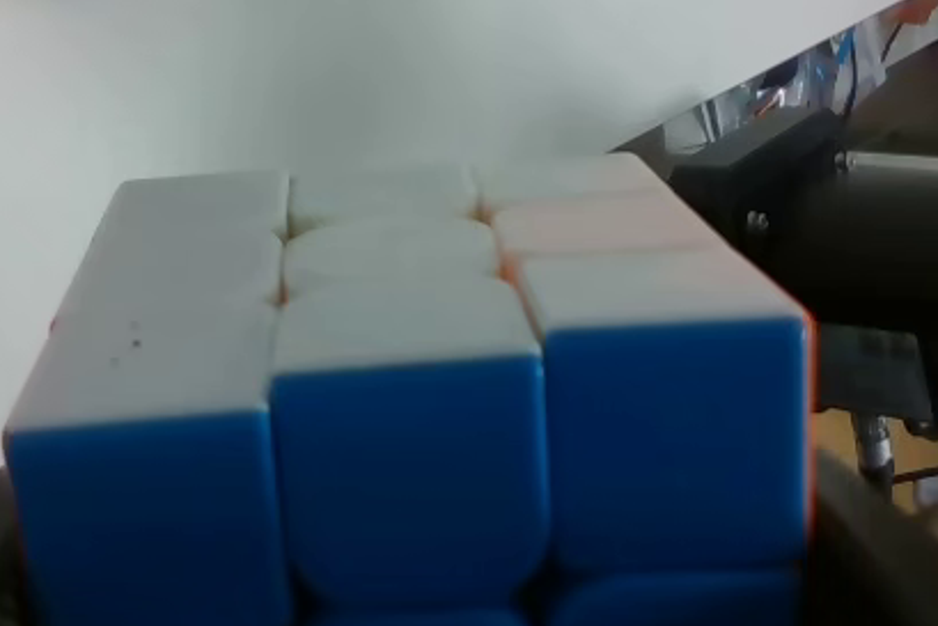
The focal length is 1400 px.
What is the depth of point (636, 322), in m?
0.100
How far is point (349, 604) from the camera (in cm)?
10.4
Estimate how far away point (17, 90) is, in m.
0.402
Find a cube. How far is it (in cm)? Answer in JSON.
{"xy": [404, 395], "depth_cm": 9.9}
